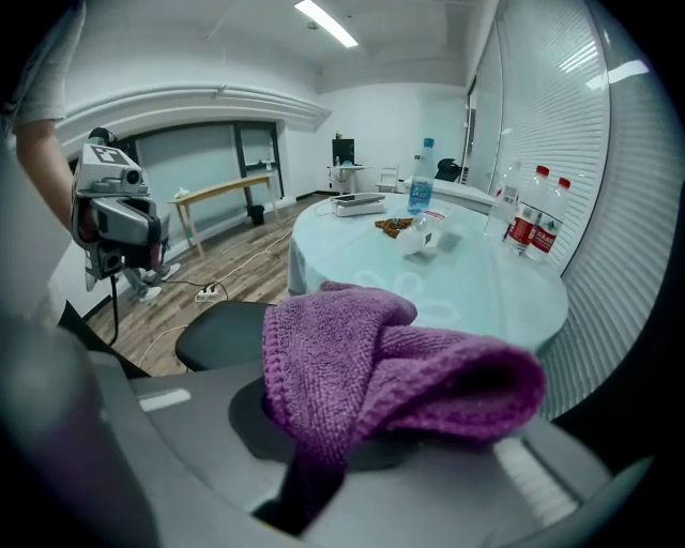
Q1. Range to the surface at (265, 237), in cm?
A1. 214

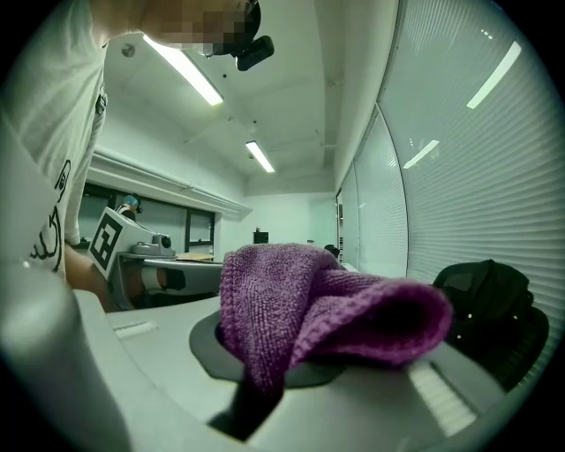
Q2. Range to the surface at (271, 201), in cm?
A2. 442

